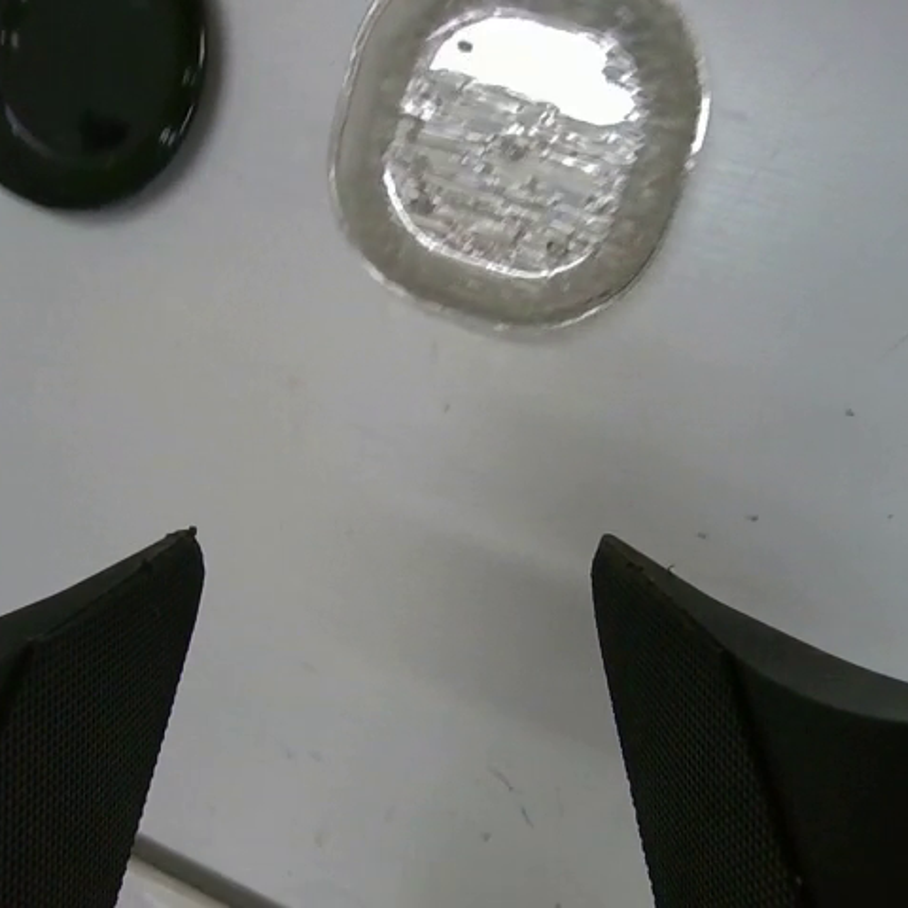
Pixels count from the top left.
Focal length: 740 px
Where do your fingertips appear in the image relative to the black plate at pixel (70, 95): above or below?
The fingertips appear below the black plate at pixel (70, 95) in the image.
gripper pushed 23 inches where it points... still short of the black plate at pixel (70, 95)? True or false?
false
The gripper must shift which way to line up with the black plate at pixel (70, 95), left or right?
The answer is left.
